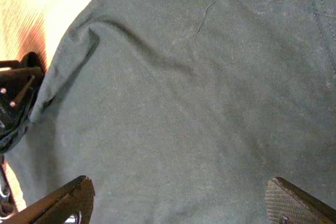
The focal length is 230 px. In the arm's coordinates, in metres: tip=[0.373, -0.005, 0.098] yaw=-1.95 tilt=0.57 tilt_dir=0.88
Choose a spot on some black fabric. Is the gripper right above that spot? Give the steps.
Black fabric: pixel (201, 100)
Spot straight below the gripper: (249, 119)
Error right in the picture: about -0.044 m
Error up in the picture: about 0.010 m
Picture right, in the arm's axes = (cos(yaw), sin(yaw)) = (cos(-1.95), sin(-1.95)) = (-0.370, -0.929)
Picture up, in the arm's axes = (-sin(yaw), cos(yaw)) = (0.929, -0.370)
Move = error right * picture right + error up * picture up = -0.044 * (-0.370, -0.929) + 0.010 * (0.929, -0.370) = (0.026, 0.037) m
Target = tip + move = (0.373, -0.005) + (0.026, 0.037) = (0.399, 0.032) m
Length of the move = sqrt(0.026^2 + 0.037^2) = 0.045 m
Lined up (within 0.02 m)? 0.045 >= 0.02, so no
